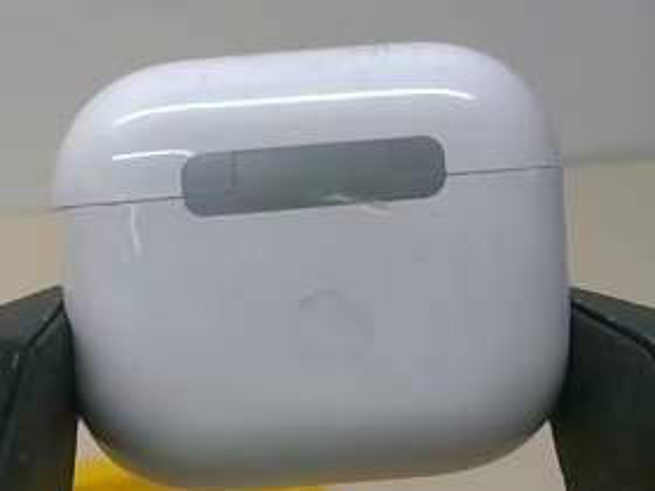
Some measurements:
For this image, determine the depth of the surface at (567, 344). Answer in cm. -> 9
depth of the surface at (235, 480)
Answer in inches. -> 4
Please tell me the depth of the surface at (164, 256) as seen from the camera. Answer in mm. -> 85
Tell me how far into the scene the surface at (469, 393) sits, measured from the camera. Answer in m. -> 0.09
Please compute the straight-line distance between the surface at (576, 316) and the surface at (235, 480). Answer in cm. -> 4
